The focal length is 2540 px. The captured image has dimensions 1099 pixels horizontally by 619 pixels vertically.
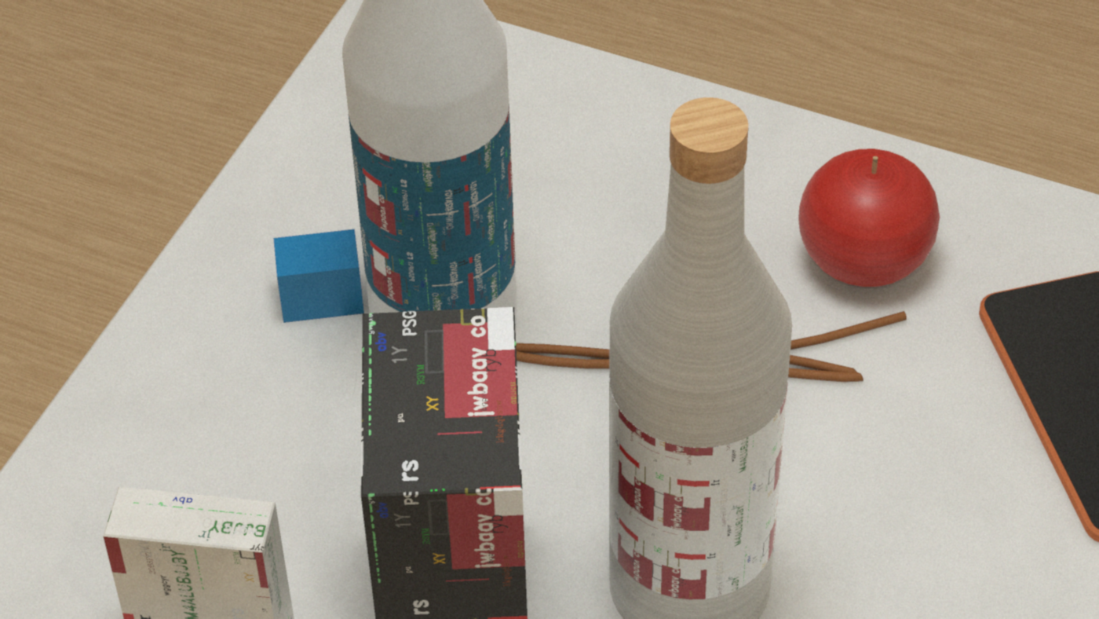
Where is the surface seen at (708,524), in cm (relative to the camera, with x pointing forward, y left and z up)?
(110.0, -6.9, -9.3)

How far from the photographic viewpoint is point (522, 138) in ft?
4.574

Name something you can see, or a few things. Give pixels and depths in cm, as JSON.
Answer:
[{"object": "block", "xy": [319, 276], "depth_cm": 128.6}]

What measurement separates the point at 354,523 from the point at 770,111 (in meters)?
0.354

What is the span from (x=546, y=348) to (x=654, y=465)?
8.69 inches

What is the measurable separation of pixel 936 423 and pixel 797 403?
6.9 cm

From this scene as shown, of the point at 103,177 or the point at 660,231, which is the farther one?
the point at 103,177

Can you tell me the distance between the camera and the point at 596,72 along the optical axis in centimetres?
142.8

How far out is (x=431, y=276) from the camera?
123.1 cm

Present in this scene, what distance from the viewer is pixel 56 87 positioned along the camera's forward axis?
2345mm

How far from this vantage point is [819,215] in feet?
4.209

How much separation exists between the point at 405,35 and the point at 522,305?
22.3 centimetres

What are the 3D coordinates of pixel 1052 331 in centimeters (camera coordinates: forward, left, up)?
(128.5, -25.4, -1.1)

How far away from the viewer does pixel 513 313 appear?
1.101 m

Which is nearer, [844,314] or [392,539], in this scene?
[392,539]

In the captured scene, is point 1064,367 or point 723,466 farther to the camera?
point 1064,367

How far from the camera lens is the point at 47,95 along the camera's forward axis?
2338 millimetres

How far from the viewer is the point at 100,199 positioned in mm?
2249
